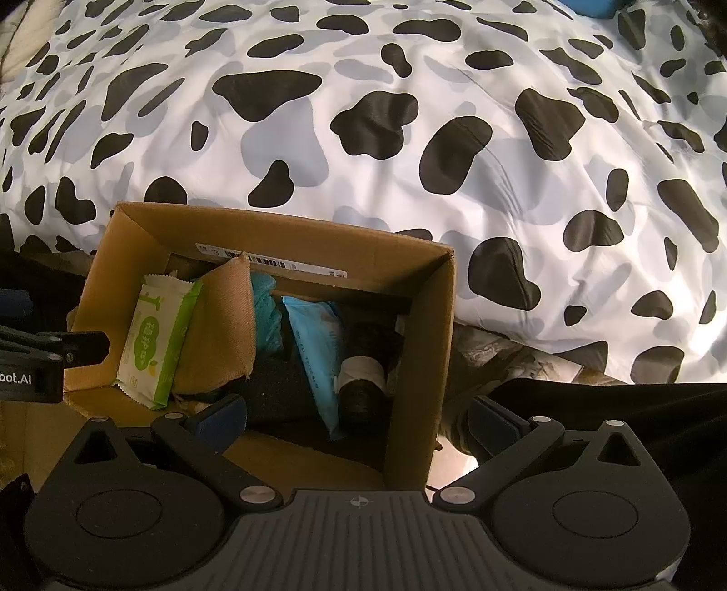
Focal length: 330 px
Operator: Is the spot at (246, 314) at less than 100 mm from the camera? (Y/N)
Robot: N
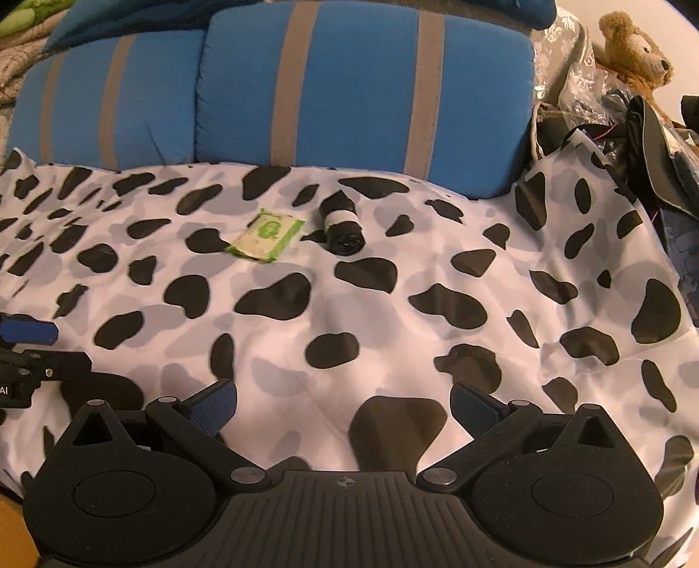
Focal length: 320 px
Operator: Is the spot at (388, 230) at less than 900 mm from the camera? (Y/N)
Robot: Y
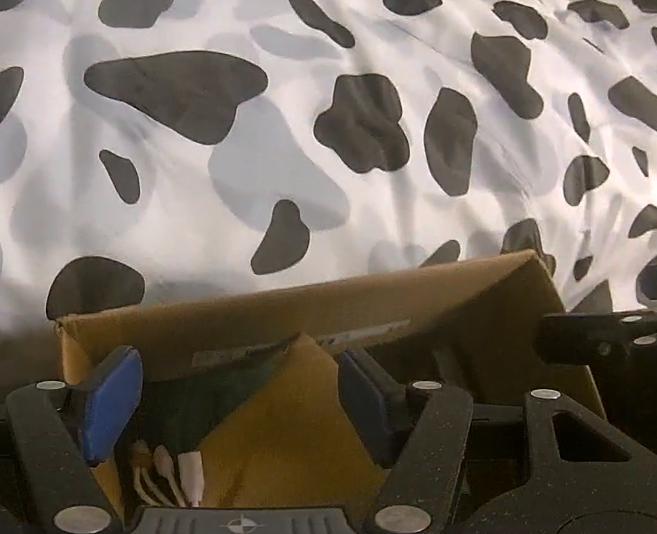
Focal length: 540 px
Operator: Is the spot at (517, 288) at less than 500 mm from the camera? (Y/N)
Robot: Y
